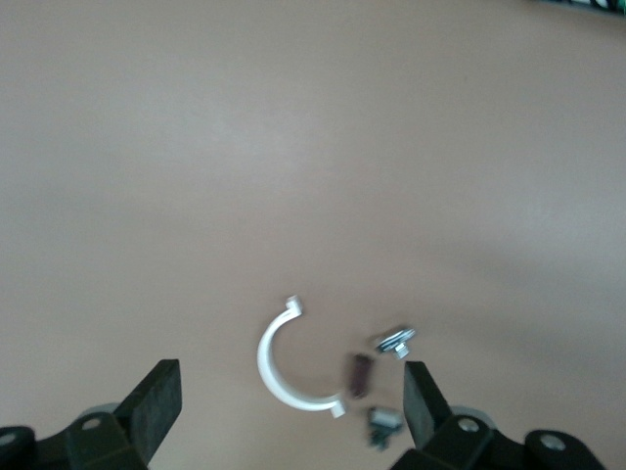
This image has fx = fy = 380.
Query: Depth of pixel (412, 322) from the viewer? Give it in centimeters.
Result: 57.8 centimeters
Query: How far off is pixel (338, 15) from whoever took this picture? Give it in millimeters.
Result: 534 millimeters
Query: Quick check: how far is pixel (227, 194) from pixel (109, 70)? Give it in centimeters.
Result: 26.7 centimeters
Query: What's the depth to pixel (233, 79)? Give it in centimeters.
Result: 56.3 centimeters
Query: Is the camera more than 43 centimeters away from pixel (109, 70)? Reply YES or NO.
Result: YES
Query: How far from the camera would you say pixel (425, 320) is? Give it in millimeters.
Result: 575 millimeters
